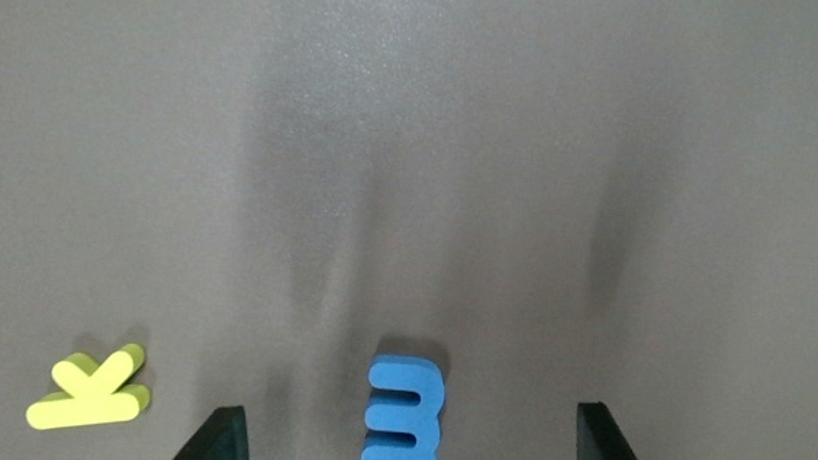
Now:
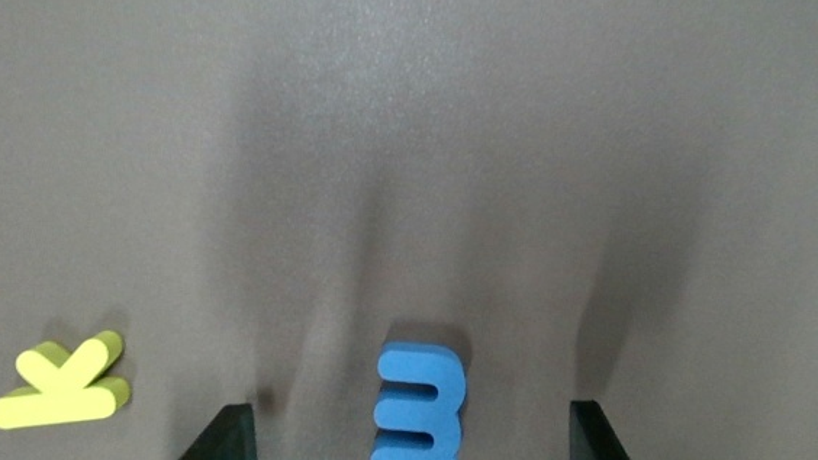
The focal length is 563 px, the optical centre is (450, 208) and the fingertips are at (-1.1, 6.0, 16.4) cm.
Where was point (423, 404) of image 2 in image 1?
[407, 409]
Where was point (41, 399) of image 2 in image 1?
[73, 403]
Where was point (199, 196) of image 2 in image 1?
[214, 205]
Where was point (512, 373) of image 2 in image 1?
[485, 381]
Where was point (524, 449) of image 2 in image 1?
[496, 447]
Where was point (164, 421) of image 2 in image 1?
[180, 422]
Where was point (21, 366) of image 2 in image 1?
[56, 374]
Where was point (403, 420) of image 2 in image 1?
[390, 422]
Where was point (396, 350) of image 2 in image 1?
[384, 361]
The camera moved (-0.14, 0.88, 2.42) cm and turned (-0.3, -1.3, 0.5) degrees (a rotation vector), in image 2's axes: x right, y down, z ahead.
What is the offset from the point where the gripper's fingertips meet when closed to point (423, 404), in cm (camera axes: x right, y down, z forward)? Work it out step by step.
Same point in image 1: (407, 409)
Lens distortion: small
Corrected for the turn = (407, 409) rotated by (0.3, 1.3, -0.5) degrees = (422, 406)
Shift in y = 406 - 404 = 2 px, too small to triangulate
Depth ≈ 15.0 cm
Right of the camera = (x - centre x) × depth / focal length = (423 - 450) × 15.0 / 563 = -0.7 cm
Down from the camera = (y - centre y) × depth / focal length = (404 - 208) × 15.0 / 563 = 5.2 cm
From the fingertips = (right, down, depth) - fingertips = (-0.7, 5.2, 15.0) - (-1.1, 6.0, 16.4) = (0.4, -0.8, -1.4) cm
Between the fingers? yes
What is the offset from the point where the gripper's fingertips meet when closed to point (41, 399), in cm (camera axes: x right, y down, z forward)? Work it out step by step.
Same point in image 1: (73, 403)
Lens distortion: small
Corrected for the turn = (73, 403) rotated by (0.3, 1.3, -0.5) degrees = (94, 400)
Shift in x = 94 - 41 = 53 px
Pixels from centre = 94 - 450 = -356 px
Depth = (focal length × move right - pixels from centre × move ahead) / shift = (563 × (-0.14) - (-356) × 2.42) / 53 = (-78.82 - (-861.52)) / 53 = 782.7 / 53 = 14.8 cm
Right of the camera ≈ -10.9 cm
Down from the camera ≈ 5.1 cm
From the fingertips = (right, down, depth) - fingertips = (-10.9, 5.1, 14.8) - (-1.1, 6.0, 16.4) = (-9.8, -0.9, -1.6) cm
Between the fingers? no
